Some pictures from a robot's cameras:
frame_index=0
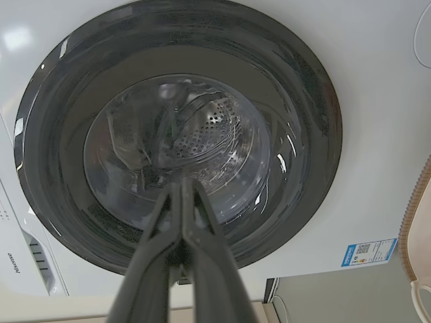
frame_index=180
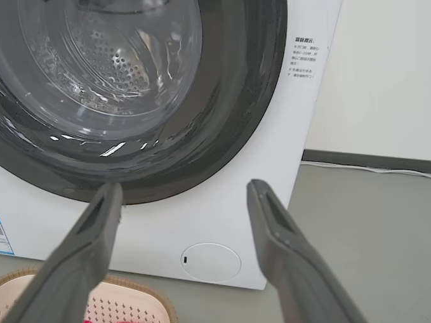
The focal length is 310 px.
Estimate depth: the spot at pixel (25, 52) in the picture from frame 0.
~0.380 metres
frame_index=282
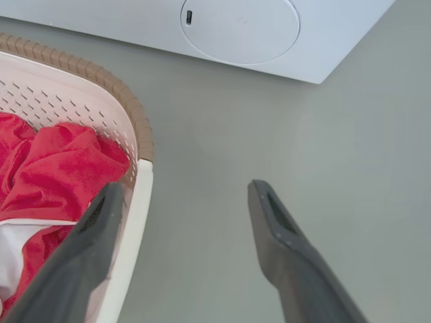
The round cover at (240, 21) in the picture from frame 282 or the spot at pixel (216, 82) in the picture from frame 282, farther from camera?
The spot at pixel (216, 82) in the picture from frame 282
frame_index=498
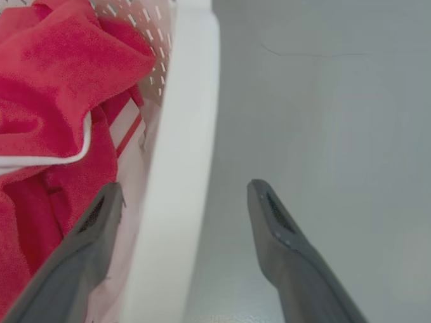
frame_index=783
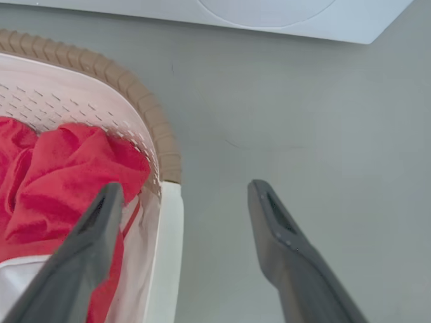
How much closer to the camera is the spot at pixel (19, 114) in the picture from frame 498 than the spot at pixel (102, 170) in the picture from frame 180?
0.340 metres
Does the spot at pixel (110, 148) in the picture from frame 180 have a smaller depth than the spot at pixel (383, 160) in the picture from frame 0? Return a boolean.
True
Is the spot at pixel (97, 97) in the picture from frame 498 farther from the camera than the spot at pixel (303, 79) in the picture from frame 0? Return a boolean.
False
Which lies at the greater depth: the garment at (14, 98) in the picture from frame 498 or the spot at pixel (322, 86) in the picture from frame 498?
The spot at pixel (322, 86) in the picture from frame 498
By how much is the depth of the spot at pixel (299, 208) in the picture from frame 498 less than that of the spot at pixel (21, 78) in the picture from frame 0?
0.194 metres
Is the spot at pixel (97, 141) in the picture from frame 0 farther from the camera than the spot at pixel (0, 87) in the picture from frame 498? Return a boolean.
True
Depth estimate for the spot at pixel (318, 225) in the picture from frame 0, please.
~0.619 metres
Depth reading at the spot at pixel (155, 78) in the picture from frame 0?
~0.421 metres
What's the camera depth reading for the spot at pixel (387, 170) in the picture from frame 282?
~0.345 metres
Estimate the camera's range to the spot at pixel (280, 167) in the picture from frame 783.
~0.269 metres
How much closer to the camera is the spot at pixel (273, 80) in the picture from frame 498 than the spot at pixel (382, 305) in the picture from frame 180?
0.412 metres
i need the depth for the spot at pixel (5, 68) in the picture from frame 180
~0.419 metres
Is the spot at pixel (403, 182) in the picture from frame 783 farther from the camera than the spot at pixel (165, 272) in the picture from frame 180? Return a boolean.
False
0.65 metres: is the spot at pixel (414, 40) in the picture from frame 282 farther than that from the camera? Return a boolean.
False
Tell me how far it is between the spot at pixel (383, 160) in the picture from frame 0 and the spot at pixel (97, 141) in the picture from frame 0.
~0.474 metres
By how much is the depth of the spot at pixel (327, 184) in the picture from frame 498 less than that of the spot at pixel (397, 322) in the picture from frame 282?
0.098 metres
